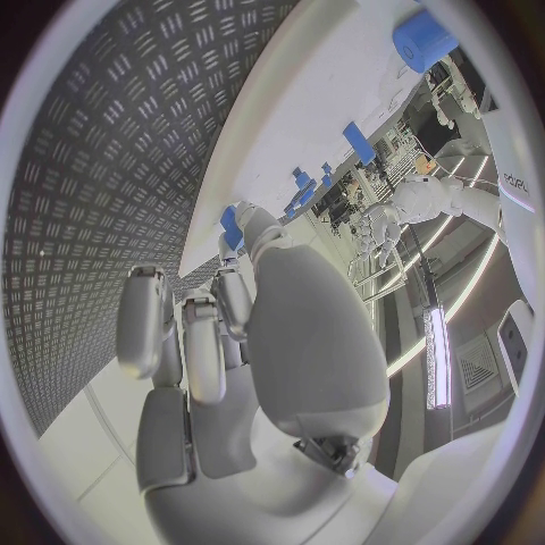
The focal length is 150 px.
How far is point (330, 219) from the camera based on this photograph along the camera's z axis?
201.9cm

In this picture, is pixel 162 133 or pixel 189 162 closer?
pixel 162 133

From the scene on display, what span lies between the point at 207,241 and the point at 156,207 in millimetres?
91

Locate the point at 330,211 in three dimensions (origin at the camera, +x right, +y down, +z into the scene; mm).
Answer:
(866, -664, 1941)

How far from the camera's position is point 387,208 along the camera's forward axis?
352mm

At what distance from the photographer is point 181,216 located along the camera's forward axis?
0.285 ft

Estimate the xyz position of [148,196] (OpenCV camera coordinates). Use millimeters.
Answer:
(-54, -28, 55)

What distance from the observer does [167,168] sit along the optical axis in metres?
0.05

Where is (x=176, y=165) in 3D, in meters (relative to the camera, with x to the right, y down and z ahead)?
(-0.040, -0.038, 0.055)

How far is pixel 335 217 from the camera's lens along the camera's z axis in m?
1.96

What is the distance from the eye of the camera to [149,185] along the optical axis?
5.1 cm

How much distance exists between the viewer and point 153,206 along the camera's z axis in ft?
0.20

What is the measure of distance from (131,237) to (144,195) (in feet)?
0.08

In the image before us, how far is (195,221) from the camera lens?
10.6cm

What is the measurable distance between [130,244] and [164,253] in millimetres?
39

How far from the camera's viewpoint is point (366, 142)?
0.11m

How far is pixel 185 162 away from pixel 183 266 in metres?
0.12

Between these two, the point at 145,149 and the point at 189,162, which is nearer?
the point at 145,149

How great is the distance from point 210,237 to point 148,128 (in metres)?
0.12
